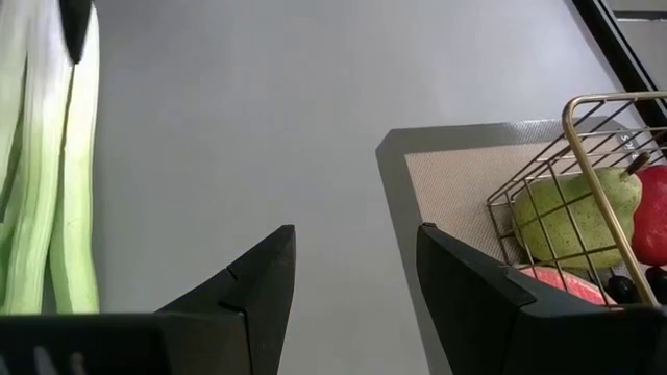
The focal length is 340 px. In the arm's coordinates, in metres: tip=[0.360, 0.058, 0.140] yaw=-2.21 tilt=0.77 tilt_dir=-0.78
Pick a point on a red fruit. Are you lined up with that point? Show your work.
Red fruit: at (651, 213)
Where the gripper would land, going straight down: (319, 293)
Error right in the picture: about 0.243 m
Error up in the picture: about 0.055 m
Picture right, in the arm's axes = (cos(yaw), sin(yaw)) = (cos(-2.21), sin(-2.21)) = (-0.597, -0.803)
Picture up, in the arm's axes = (-sin(yaw), cos(yaw)) = (0.803, -0.597)
Move = error right * picture right + error up * picture up = 0.243 * (-0.597, -0.803) + 0.055 * (0.803, -0.597) = (-0.101, -0.228) m
Target = tip + move = (0.360, 0.058) + (-0.101, -0.228) = (0.259, -0.170) m
Distance to move = sqrt((-0.101)^2 + (-0.228)^2) = 0.249 m
Lined up (within 0.02 m)? 0.249 >= 0.02, so no
